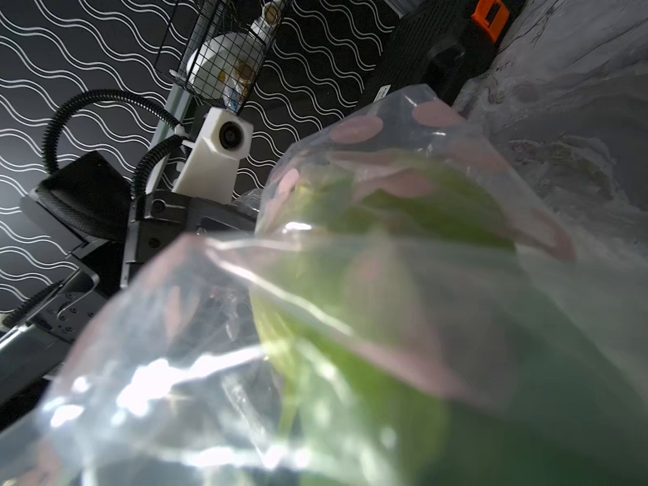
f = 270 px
Prompt: Am I right that the spot at (566, 52) is closer to the camera than the spot at (612, 115), or not? True or false?
Response: False.

Prompt: Am I right that the spot at (145, 43) is closer to the camera than the spot at (563, 90), or not? True or false?
Response: False.

Prompt: Am I right that the spot at (120, 84) is closer to the camera than the spot at (591, 144), or not? True or false?
Response: False.

Prompt: How far off is the spot at (602, 244) from whoever took this picture? Measure in inches. Round it.
Response: Roughly 8 inches.

Prompt: How far off is the spot at (145, 43) from the spot at (602, 244)? Measure in inches. Round it.
Response: Roughly 27 inches.

